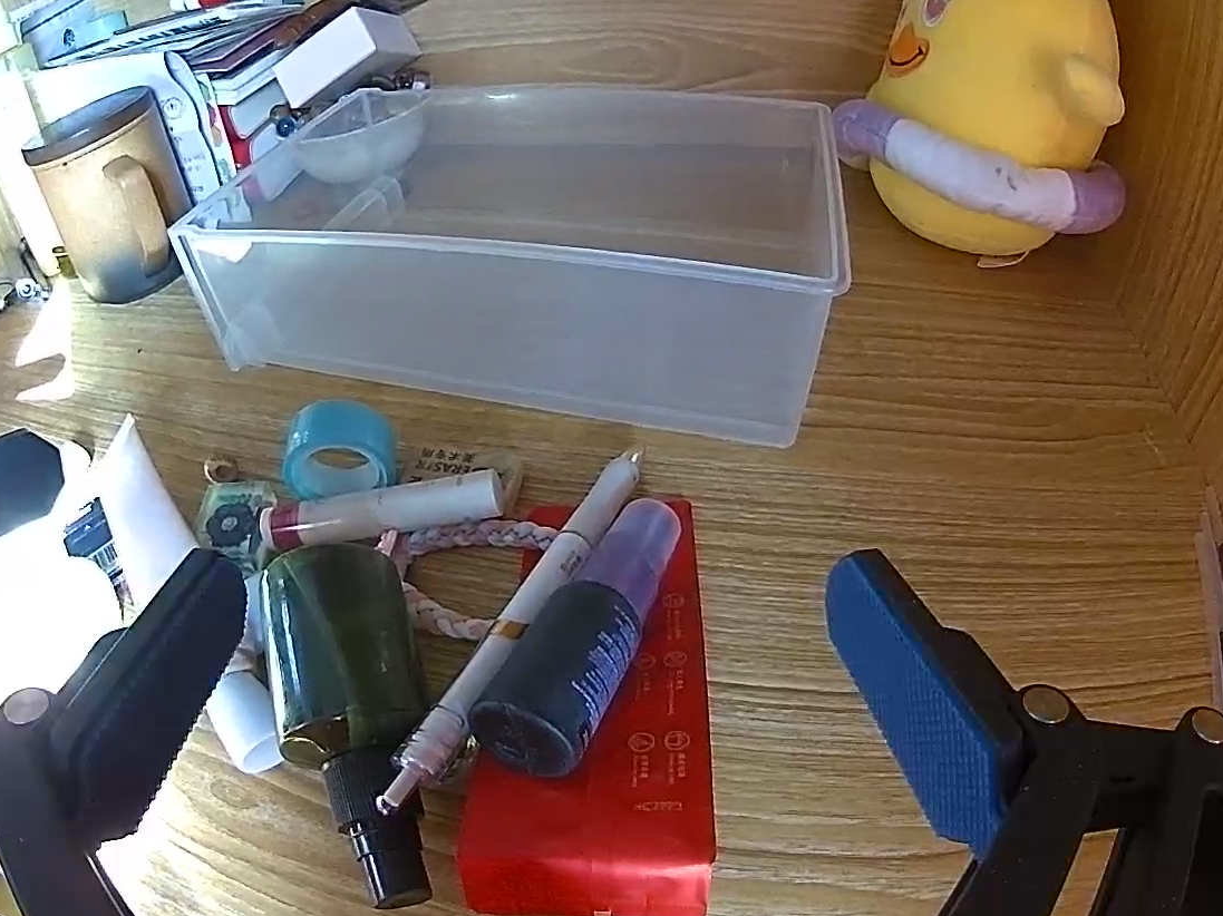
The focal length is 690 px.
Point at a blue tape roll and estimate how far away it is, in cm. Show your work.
Position in the image: (346, 427)
Opposite edges: (327, 400), (345, 493)
Size in the image = sqrt((345 - 327)**2 + (493 - 400)**2) = 95 px
Real size ~ 3.2 cm
Depth = focal length * real size / size in the image = 690 * 3.2 / 95 = 23.2 cm
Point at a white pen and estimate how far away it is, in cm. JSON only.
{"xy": [426, 754], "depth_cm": 13.6}
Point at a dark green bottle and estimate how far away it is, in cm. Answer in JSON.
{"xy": [346, 679], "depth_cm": 14.8}
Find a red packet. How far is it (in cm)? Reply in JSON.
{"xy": [612, 840], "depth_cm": 12.0}
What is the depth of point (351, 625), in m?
0.160
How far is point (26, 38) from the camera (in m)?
0.370
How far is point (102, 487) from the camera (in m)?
0.225
